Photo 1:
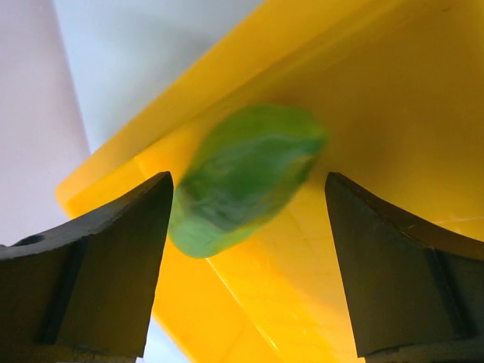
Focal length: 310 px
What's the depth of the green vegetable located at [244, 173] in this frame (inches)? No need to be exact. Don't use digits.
Five inches
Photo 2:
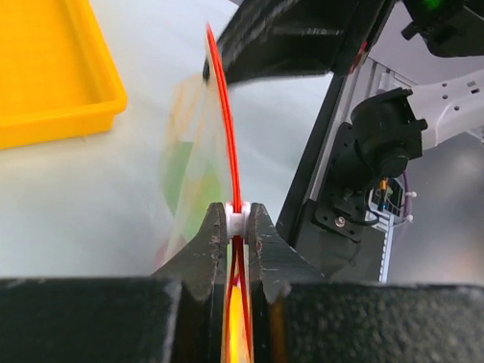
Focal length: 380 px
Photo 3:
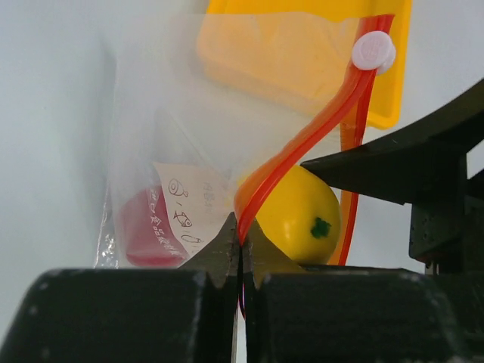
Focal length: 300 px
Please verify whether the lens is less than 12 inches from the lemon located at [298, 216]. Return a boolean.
True
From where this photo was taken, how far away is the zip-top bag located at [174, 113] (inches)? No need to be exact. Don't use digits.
Fourteen inches
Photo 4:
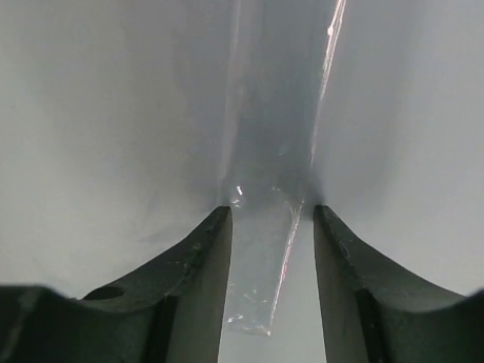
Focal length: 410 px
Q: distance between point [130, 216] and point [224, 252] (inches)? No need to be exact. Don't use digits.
Two inches
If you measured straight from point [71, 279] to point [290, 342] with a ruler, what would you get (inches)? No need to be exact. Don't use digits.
Four inches
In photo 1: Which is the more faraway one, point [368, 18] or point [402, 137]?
Point [402, 137]
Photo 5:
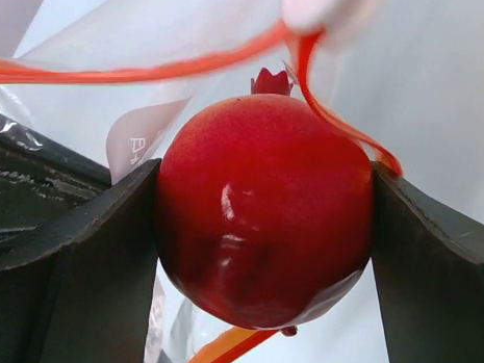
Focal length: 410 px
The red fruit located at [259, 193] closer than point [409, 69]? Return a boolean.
True
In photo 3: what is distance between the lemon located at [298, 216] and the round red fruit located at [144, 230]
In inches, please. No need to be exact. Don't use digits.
Eight inches
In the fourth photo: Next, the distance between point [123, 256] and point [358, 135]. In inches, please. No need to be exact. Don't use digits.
Four inches
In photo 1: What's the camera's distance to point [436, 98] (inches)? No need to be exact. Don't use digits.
Four inches
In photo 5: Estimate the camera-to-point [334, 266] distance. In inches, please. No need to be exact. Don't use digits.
Five inches
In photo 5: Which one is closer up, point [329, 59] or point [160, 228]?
Point [160, 228]
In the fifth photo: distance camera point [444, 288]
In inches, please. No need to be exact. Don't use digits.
Three inches
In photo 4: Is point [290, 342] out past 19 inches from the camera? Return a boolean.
False
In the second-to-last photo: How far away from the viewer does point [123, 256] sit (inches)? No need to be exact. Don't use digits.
Seven inches
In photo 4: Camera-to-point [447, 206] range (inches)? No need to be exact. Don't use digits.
Five inches
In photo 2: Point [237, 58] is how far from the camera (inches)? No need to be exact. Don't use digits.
Seven inches
